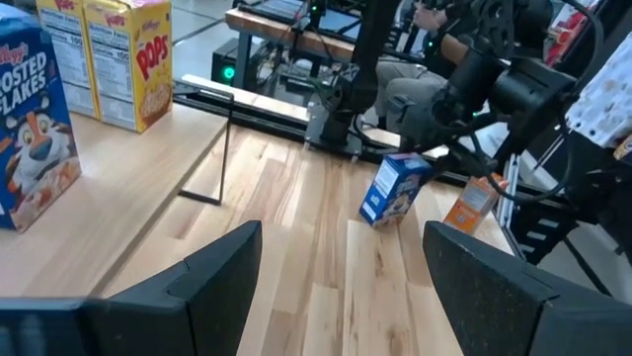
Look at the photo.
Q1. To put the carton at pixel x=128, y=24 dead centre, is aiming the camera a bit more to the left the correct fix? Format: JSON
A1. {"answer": "yes"}

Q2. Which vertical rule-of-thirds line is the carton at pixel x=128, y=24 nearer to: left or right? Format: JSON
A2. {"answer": "left"}

